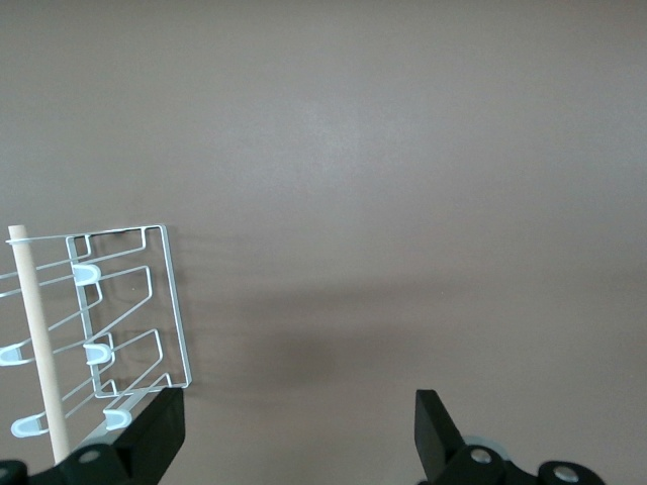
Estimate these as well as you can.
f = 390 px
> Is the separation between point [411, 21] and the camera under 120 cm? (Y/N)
Y
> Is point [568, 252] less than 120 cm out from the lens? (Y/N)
Y
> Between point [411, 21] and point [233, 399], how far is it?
55.6 cm
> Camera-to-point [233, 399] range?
54.9 cm
